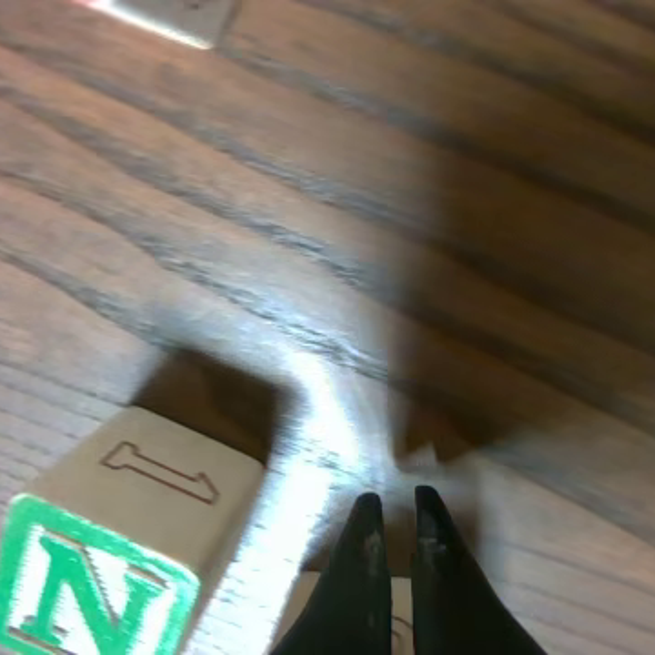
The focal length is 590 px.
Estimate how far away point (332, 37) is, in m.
0.089
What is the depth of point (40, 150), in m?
0.099
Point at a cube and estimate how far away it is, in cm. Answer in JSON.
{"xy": [126, 521], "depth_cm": 8.6}
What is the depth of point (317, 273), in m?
0.100
